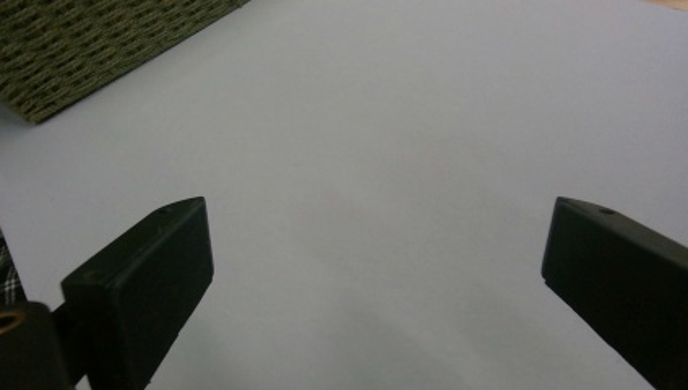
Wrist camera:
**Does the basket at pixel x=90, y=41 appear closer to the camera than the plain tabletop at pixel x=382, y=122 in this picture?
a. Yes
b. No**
b.

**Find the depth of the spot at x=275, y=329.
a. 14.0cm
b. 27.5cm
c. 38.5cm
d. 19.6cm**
d.

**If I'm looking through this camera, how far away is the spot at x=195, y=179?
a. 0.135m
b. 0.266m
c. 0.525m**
b.

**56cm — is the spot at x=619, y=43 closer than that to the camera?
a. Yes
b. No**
a.

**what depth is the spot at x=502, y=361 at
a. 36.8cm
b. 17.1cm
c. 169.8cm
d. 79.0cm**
b.

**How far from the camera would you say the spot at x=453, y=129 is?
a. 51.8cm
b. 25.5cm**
b.

